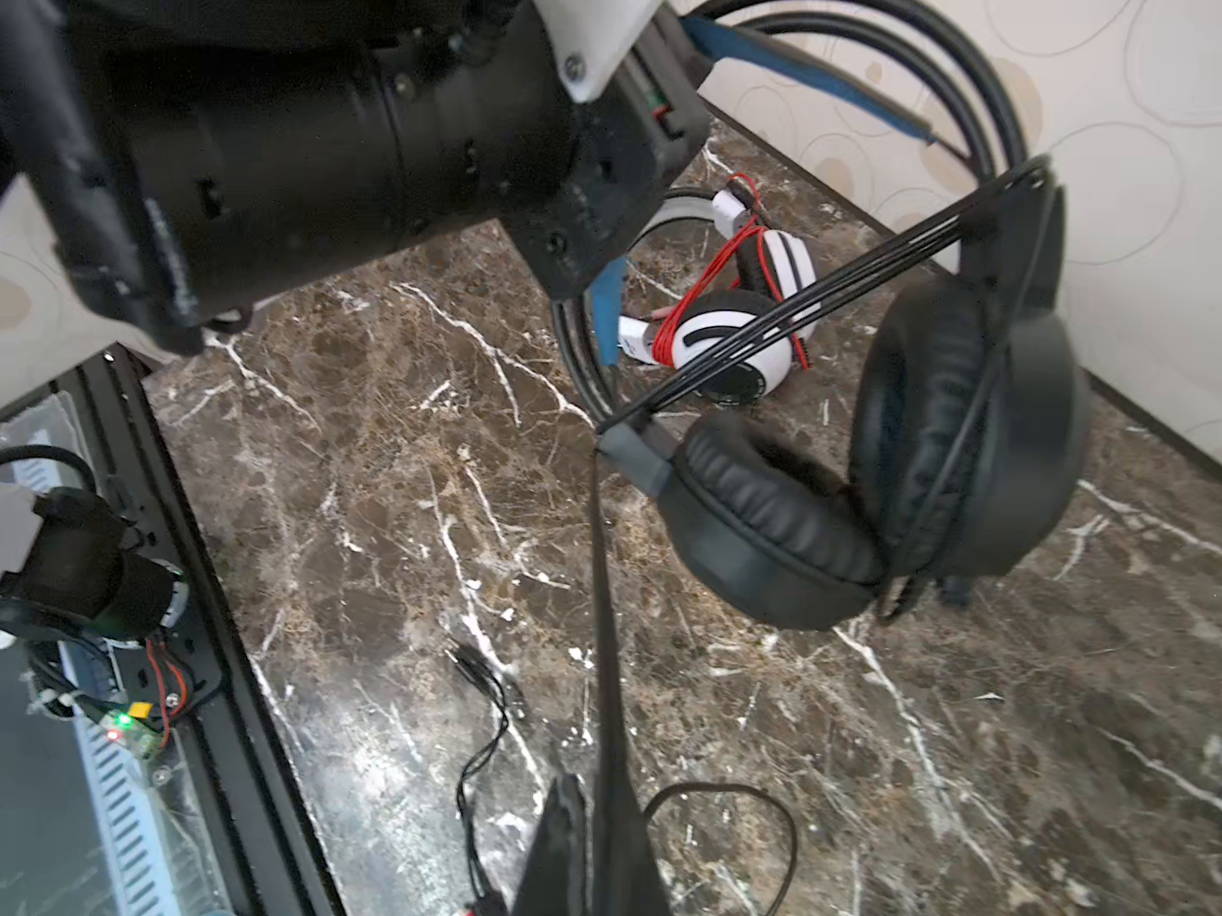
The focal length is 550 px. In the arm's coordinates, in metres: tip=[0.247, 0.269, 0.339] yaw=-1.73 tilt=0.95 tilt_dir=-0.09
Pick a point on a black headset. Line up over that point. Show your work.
Black headset: at (797, 540)
Spot straight below the gripper: (630, 791)
Error right in the image ≈ 0.070 m
Error up in the image ≈ 0.077 m
Image right, in the arm's axes = (cos(yaw), sin(yaw)) = (cos(-1.73), sin(-1.73)) = (-0.159, -0.987)
Image up, in the arm's axes = (-sin(yaw), cos(yaw)) = (0.987, -0.159)
Move = error right × image right + error up × image up = 0.070 × (-0.159, -0.987) + 0.077 × (0.987, -0.159) = (0.065, -0.081) m
Goal = tip + move = (0.247, 0.269) + (0.065, -0.081) = (0.312, 0.188) m
Distance to move = √(0.065² + (-0.081)²) = 0.104 m
Lined up before the move (within 0.02 m)? 0.104 ≥ 0.02, so no
